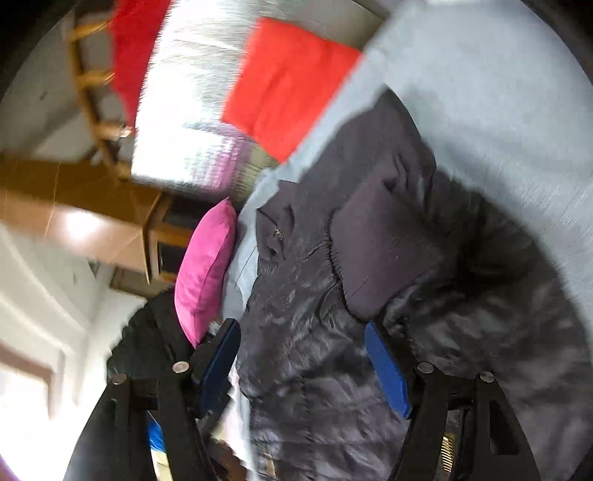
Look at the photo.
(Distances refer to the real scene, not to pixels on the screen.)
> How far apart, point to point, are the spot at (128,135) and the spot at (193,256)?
72 cm.
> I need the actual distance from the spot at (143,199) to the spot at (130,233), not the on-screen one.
18 cm.
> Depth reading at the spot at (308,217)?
33 cm.
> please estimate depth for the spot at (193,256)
55 cm.
